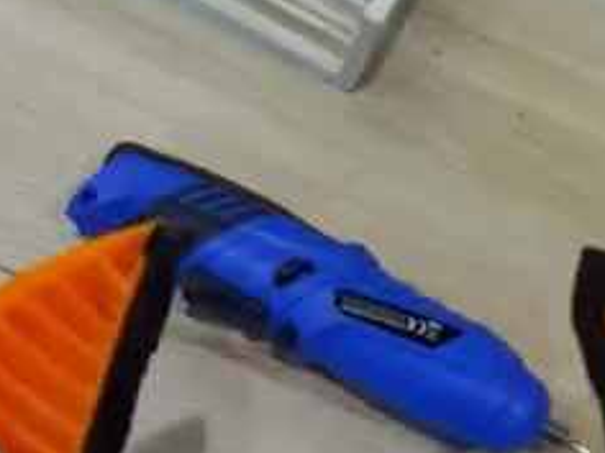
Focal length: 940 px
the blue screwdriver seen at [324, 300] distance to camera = 35.5 centimeters.
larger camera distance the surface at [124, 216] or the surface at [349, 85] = The surface at [349, 85].
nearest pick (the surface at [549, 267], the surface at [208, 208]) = The surface at [208, 208].
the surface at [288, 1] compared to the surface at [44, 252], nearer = The surface at [44, 252].
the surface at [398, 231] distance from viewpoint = 42.1 centimeters.
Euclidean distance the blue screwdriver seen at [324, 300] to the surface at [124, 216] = 8.3 centimeters.
